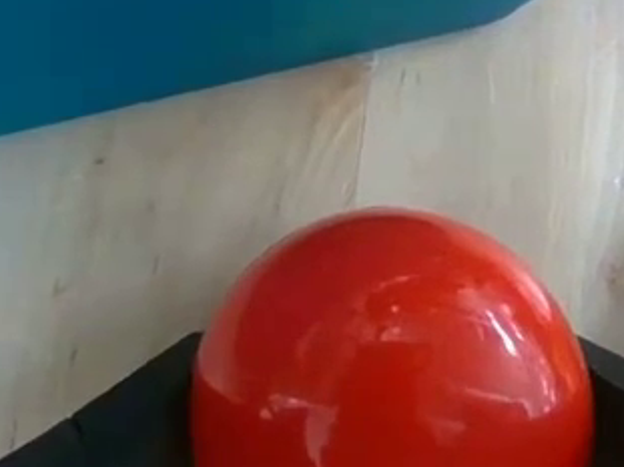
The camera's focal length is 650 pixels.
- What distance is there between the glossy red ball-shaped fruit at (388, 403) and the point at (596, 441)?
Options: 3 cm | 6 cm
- 3 cm
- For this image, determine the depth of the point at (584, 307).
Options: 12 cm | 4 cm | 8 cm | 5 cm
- 12 cm
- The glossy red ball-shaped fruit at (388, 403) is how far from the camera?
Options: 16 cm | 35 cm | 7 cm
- 7 cm
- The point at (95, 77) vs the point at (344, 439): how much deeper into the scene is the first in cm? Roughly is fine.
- 2 cm
